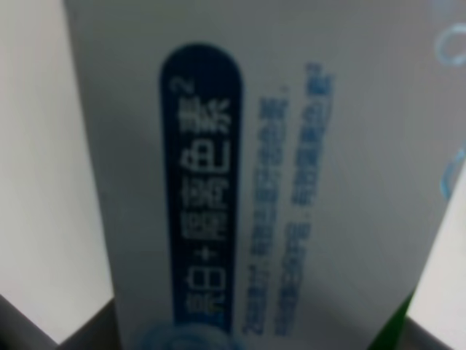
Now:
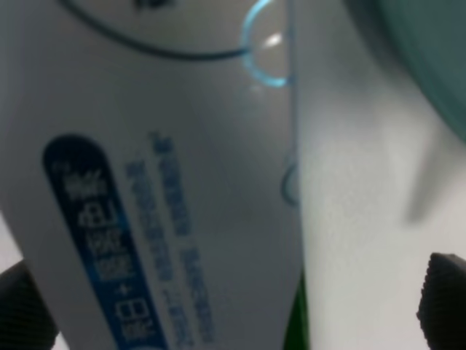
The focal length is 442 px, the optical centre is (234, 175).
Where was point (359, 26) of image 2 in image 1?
out of view
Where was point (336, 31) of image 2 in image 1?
out of view
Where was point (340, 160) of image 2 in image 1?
out of view
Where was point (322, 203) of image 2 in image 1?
out of view
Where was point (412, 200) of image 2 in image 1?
out of view
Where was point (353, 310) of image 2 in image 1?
out of view
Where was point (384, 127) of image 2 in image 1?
out of view
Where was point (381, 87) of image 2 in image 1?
out of view
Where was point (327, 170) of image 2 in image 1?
out of view
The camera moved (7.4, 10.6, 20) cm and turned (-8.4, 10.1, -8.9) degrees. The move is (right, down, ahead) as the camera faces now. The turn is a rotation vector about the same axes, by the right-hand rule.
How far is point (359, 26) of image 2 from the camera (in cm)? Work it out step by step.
In image 1: out of view, so can't triangulate
Depth ≈ 11.1 cm
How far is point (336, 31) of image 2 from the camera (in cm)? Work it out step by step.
In image 1: out of view, so can't triangulate
Depth ≈ 11.1 cm
